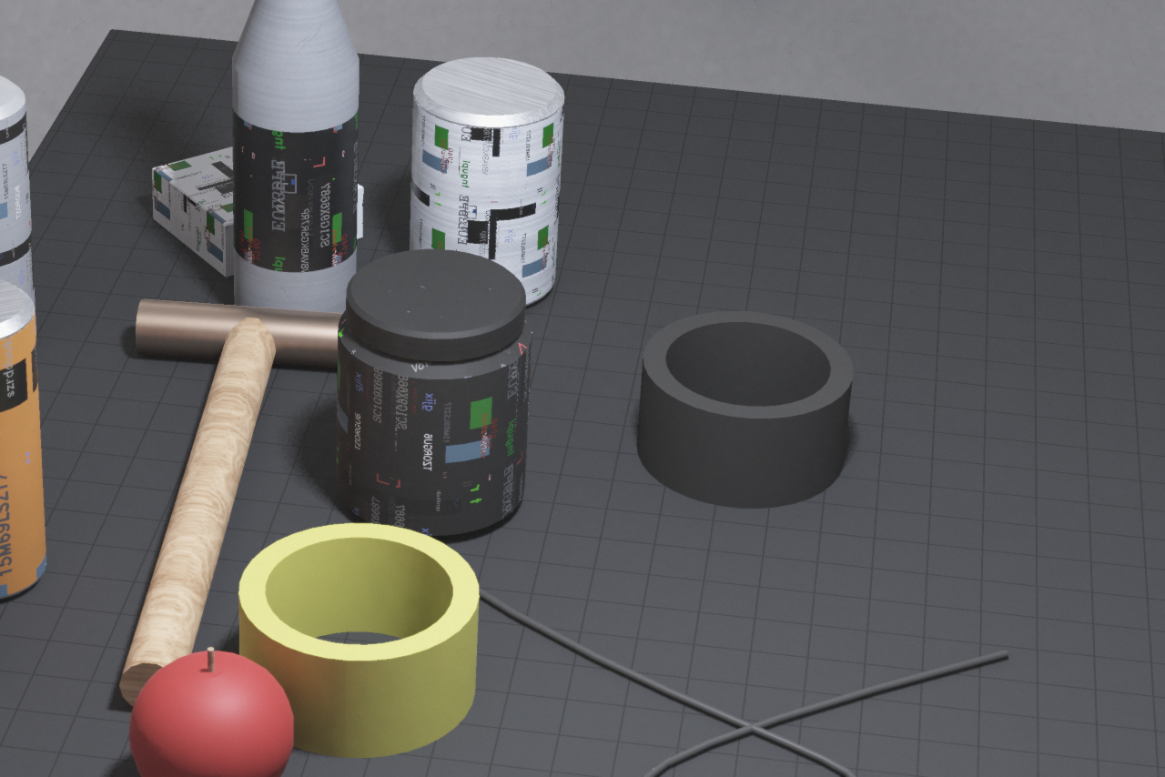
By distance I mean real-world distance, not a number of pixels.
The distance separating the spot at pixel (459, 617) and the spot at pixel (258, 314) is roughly 29 centimeters.
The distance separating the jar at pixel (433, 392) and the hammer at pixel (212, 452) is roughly 12 centimeters.
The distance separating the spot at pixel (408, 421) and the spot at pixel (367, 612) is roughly 9 centimeters.
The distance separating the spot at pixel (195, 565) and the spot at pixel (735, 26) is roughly 264 centimeters.
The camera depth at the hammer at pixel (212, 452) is 138 centimeters.
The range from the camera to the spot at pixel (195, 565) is 131 centimeters.
